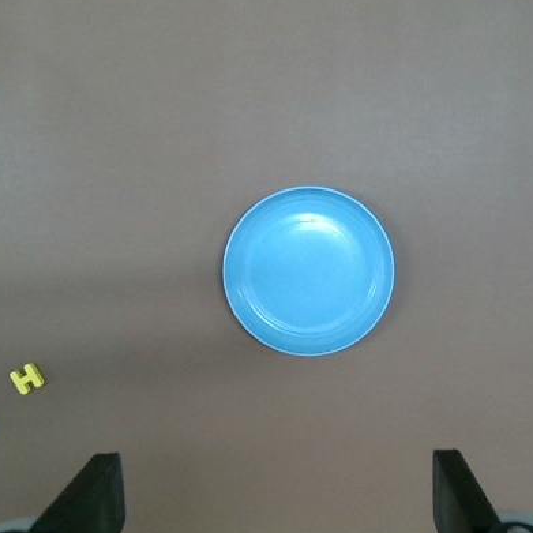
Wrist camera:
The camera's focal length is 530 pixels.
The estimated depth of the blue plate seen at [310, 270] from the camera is 62.4 centimetres.
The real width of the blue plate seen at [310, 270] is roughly 19.7 centimetres.
